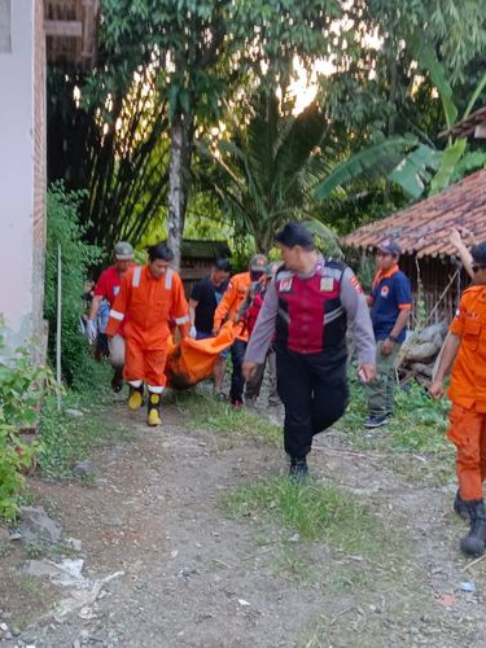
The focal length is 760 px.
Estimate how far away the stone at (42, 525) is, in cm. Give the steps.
Endpoints: (18, 527), (60, 527)
True size ≈ 23.4 cm
Apparent size = 60 - 18 = 42 px
Distance = focal length × true size / apparent size = 760 × 23.4 / 42 = 423.4 cm
